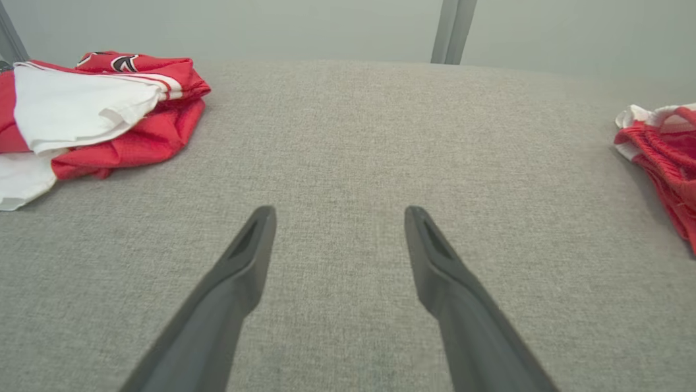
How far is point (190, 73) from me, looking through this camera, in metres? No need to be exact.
Looks like 0.27 metres.

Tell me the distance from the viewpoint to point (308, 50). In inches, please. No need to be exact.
Its depth is about 28 inches.

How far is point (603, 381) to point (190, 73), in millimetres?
They're about 339 millimetres apart.

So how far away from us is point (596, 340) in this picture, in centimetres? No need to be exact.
Point (596, 340) sits about 16 centimetres away.

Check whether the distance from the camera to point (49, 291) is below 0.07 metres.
no

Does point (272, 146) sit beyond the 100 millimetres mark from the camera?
yes

